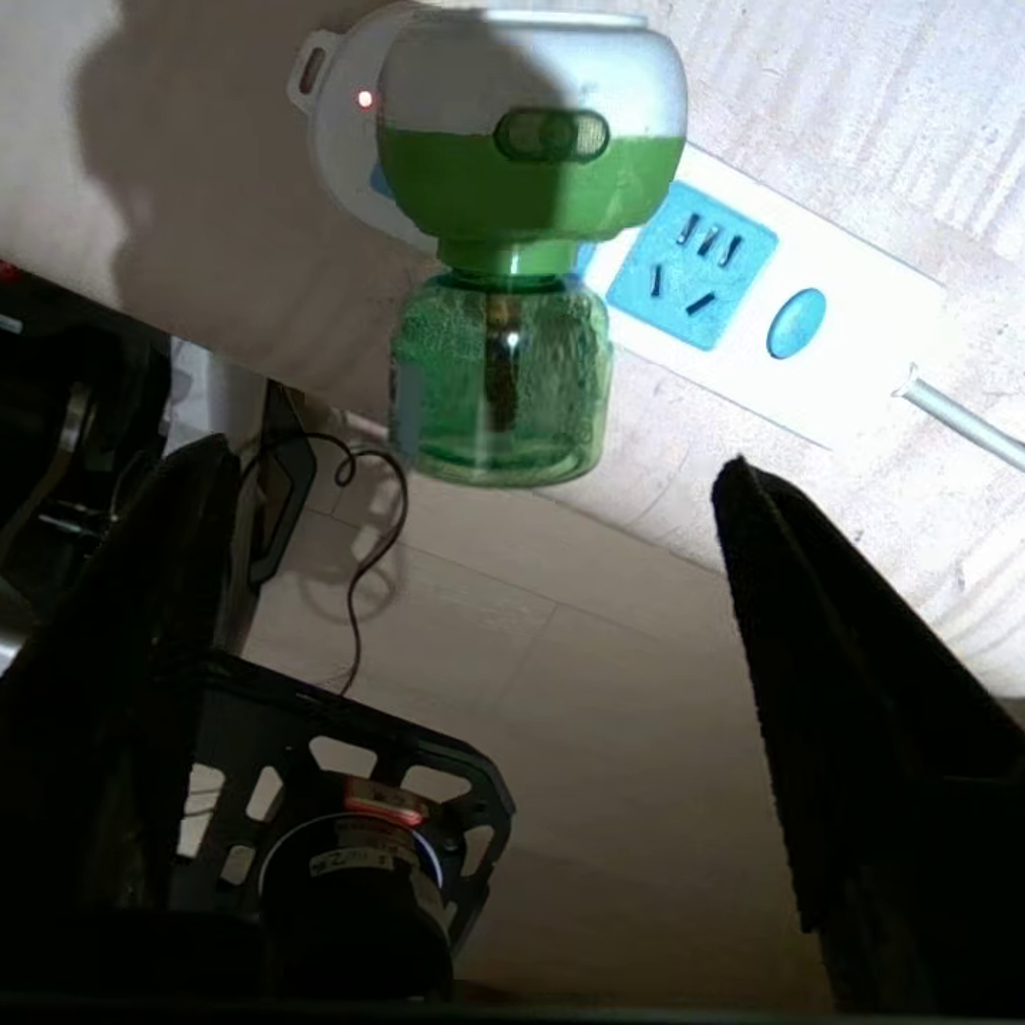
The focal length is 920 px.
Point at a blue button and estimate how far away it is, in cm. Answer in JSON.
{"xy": [796, 321], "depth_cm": 25.0}
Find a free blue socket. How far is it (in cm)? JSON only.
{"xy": [692, 265], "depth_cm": 24.4}
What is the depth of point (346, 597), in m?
1.306
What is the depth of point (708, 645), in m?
1.319
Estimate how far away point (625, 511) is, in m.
0.315
